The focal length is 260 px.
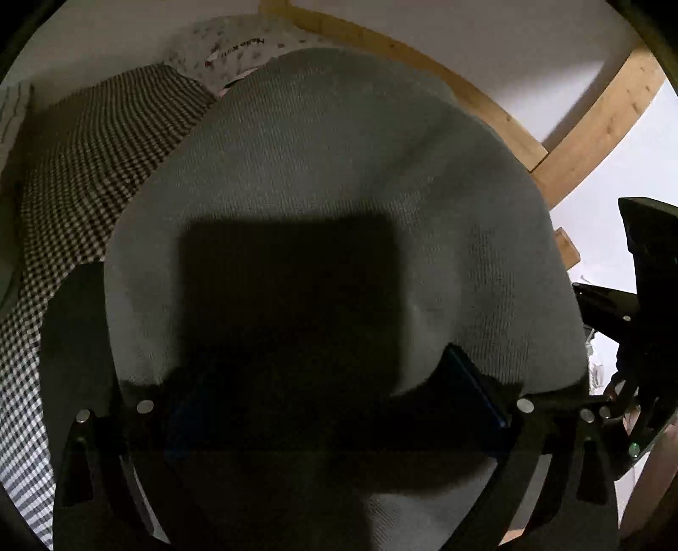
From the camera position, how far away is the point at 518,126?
16.73 inches

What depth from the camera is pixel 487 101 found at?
444mm

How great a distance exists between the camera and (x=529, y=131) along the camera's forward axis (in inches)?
16.13

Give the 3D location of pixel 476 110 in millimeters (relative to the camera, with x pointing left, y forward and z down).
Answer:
(-350, 477, -431)

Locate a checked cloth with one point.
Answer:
(85, 170)

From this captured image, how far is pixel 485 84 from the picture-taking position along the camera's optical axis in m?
0.42

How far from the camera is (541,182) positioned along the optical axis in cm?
43.9

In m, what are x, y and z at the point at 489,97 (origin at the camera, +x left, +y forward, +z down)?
(-0.376, 0.433, -0.454)

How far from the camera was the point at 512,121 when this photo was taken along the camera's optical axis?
42.8cm

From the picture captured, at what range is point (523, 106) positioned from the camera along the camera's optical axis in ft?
1.27

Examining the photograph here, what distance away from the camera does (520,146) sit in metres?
0.45
